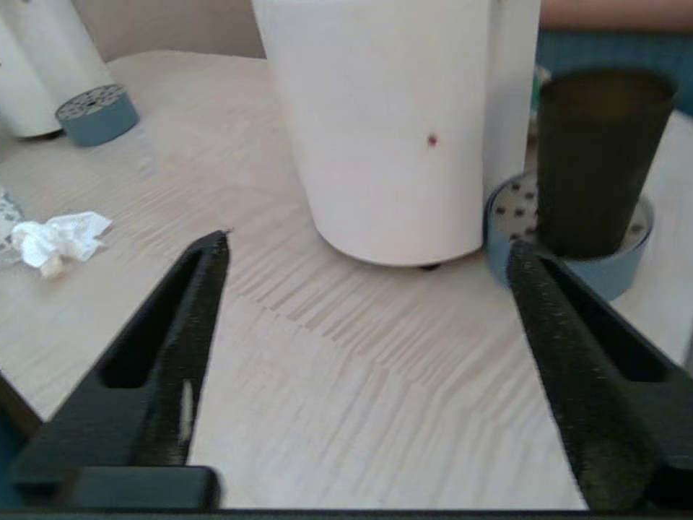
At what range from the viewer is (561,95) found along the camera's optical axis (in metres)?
0.332

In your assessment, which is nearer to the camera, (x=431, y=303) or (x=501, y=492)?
(x=501, y=492)

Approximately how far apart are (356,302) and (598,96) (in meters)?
0.245

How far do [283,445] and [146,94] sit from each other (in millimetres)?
810

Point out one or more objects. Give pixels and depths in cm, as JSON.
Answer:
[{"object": "cup", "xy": [599, 159], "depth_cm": 30.5}]

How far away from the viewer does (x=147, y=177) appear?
0.674 meters

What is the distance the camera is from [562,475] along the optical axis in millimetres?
293

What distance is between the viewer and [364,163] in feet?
1.231

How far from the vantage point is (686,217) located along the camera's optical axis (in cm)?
43.8

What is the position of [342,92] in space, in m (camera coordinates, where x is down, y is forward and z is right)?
(-0.121, 0.339, -0.003)

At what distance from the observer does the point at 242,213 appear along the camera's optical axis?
0.570 metres

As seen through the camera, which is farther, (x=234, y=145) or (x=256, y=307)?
(x=234, y=145)

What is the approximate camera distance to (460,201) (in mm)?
387

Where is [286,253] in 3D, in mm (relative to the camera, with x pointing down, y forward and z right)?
(-7, 500, -64)

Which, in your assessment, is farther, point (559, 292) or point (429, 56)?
point (429, 56)

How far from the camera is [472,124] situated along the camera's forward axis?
0.347 m

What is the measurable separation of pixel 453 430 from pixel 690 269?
24.5cm

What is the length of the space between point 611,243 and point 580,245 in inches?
0.87
